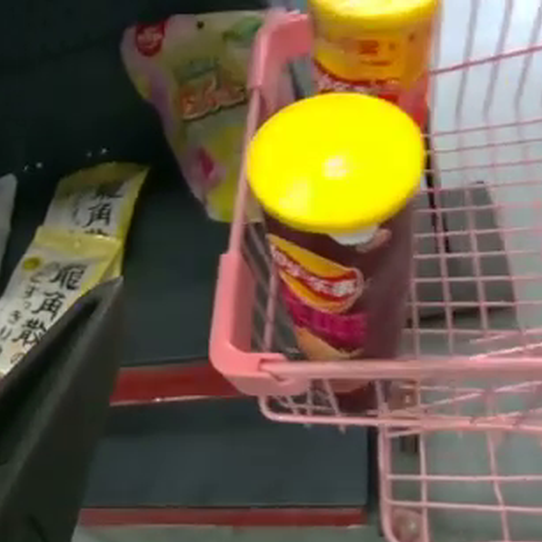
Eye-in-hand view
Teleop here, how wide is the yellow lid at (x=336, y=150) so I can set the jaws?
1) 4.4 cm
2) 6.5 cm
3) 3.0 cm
2) 6.5 cm

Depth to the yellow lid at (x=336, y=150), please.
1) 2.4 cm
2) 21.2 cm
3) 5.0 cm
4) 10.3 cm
2) 21.2 cm

